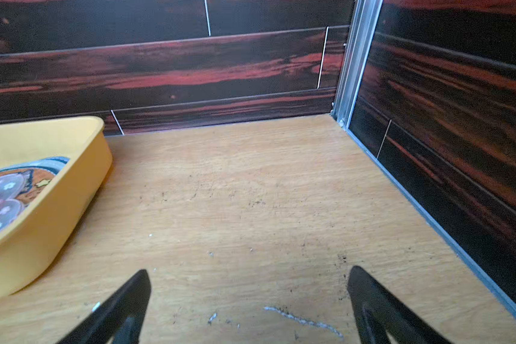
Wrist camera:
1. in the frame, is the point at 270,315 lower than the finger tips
yes
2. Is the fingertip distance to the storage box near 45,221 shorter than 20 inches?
yes
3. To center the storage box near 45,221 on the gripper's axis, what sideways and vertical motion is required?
7.5 inches to the left / 1.8 inches down
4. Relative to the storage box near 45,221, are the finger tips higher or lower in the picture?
lower
